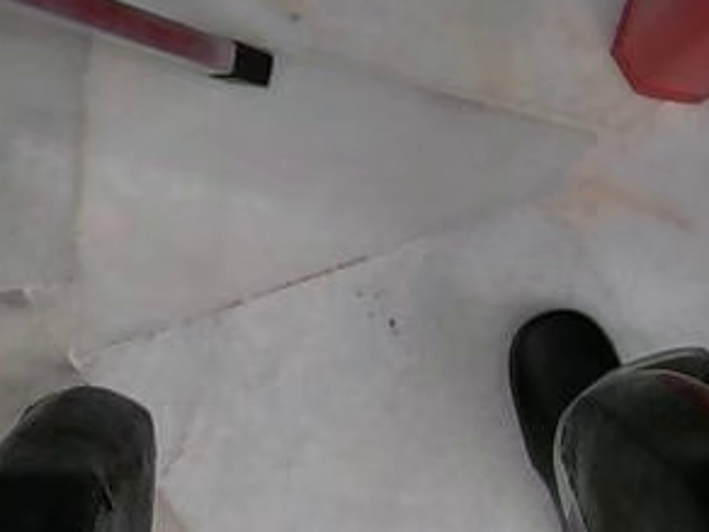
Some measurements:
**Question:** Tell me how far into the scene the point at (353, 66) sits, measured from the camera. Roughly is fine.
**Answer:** 64 cm

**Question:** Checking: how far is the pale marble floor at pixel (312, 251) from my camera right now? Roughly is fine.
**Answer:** 64 cm

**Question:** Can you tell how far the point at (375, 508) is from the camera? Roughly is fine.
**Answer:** 64 cm

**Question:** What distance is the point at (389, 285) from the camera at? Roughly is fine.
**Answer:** 64 cm

